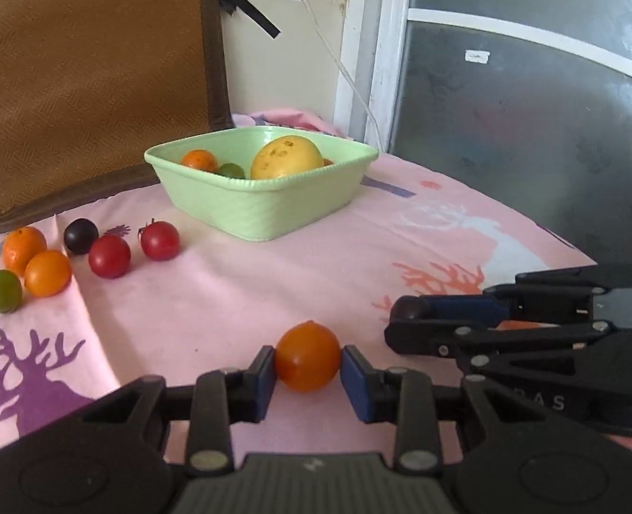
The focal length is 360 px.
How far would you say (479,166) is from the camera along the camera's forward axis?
0.520m

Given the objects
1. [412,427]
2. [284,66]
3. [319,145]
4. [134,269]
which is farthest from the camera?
[284,66]

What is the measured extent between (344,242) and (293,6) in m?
0.477

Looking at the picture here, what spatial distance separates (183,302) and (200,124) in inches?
14.27

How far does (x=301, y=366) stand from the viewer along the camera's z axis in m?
0.140

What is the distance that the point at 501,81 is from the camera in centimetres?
43.1

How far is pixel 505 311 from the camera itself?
17.2 centimetres

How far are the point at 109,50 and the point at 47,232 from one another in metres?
0.246

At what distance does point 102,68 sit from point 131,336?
1.208 ft

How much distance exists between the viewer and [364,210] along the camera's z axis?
330 millimetres

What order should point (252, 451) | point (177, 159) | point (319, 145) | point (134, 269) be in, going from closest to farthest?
point (252, 451) → point (134, 269) → point (177, 159) → point (319, 145)

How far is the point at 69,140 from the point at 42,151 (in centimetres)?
3.9

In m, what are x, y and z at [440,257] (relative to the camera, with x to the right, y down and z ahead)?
(0.099, 0.000, 0.271)

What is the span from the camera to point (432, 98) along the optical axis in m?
0.533

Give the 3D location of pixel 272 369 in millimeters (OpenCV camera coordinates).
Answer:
(-17, 44, 134)

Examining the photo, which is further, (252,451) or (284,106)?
(284,106)

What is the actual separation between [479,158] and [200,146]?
420 mm

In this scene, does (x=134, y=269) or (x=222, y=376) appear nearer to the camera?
(x=222, y=376)

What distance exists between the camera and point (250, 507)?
0.045 metres

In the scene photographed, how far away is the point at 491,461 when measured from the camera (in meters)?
0.053

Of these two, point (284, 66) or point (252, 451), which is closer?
point (252, 451)

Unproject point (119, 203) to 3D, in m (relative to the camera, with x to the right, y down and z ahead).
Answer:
(-0.201, -0.057, 0.322)

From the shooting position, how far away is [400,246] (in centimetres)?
28.0
